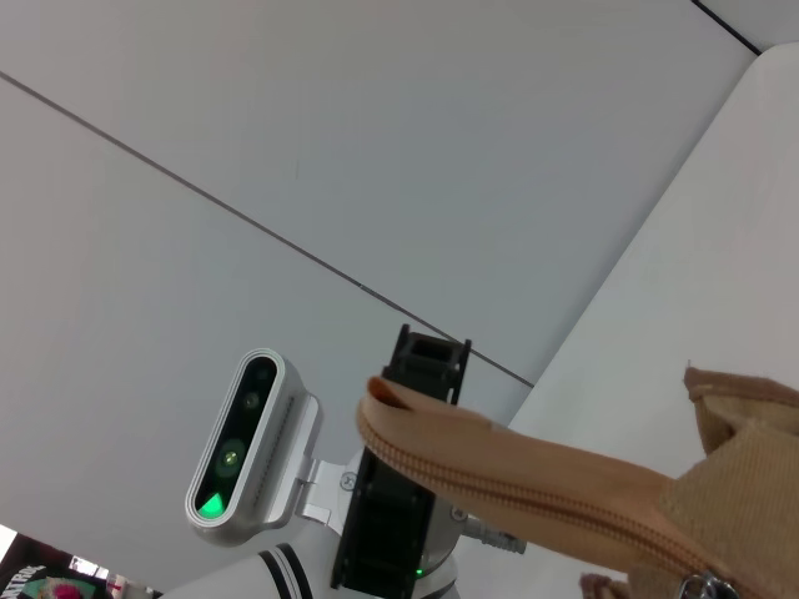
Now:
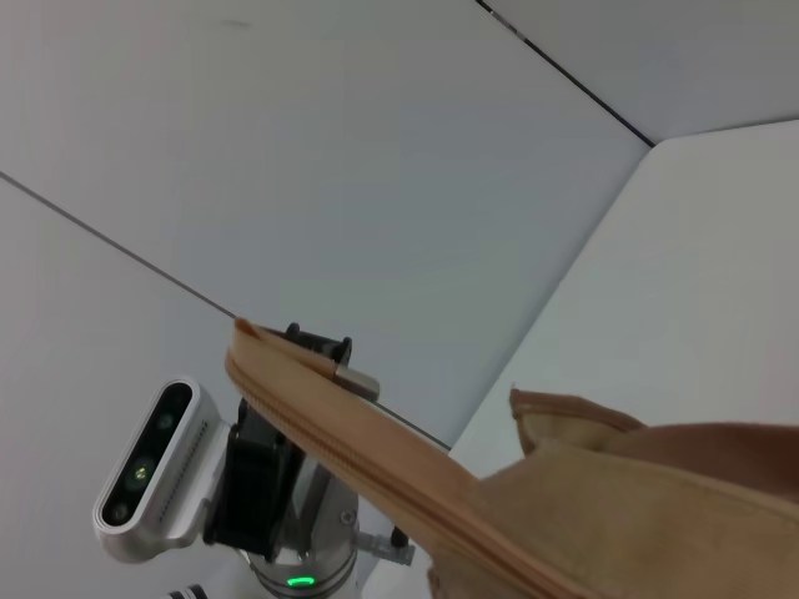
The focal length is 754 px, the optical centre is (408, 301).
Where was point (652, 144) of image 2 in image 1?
[758, 51]
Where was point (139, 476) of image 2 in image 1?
[229, 460]
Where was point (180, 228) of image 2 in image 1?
[250, 165]
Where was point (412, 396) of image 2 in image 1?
[492, 333]
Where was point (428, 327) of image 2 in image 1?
[509, 261]
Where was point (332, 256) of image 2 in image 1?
[407, 189]
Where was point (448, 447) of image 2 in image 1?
[531, 384]
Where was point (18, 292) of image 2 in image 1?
[91, 235]
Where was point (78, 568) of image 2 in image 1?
[166, 504]
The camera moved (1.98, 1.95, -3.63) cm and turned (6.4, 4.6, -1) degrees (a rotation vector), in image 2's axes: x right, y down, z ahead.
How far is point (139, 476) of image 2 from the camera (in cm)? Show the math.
Match in image 1: (229, 460)
Lens distortion: small
Corrected for the turn = (229, 460) rotated by (-6.4, -4.6, 1) degrees = (153, 551)
Disparity in y = 551 - 476 = 75 px
Pixels from centre = 551 - 301 = 250 px
Depth = (focal length * move down - pixels from centre * move ahead) / disparity = (754 * 1.95 - 250 * (-3.63)) / 75 = (1470.3 - (-907.5)) / 75 = 2377.8 / 75 = 31.7 cm
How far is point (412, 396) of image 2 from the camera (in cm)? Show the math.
Match in image 1: (492, 333)
Lens distortion: small
Corrected for the turn = (492, 333) rotated by (-6.4, -4.6, 1) degrees = (430, 419)
Disparity in y = 419 - 396 = 23 px
Pixels from centre = 419 - 301 = 118 px
Depth = (focal length * move down - pixels from centre * move ahead) / disparity = (754 * 1.95 - 118 * (-3.63)) / 23 = (1470.3 - (-428.34)) / 23 = 1898.64 / 23 = 82.5 cm
